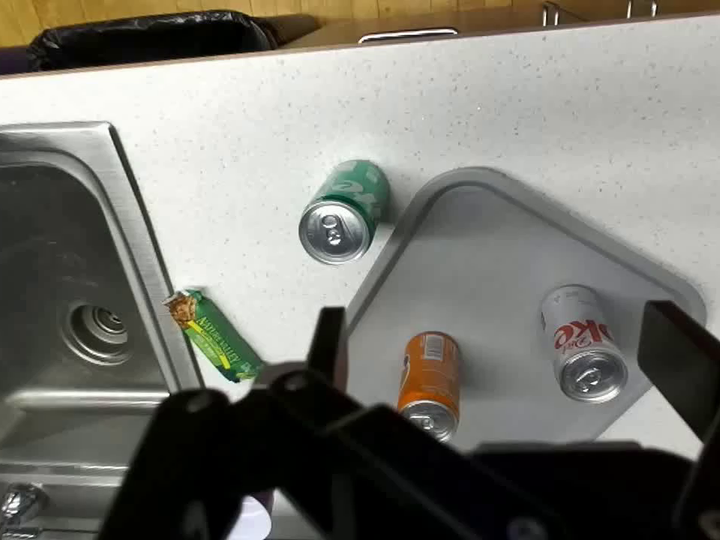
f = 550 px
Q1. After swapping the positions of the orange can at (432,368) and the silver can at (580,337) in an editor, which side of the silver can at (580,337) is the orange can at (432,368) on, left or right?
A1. right

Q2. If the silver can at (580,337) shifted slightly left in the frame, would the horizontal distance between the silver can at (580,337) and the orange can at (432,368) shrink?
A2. yes

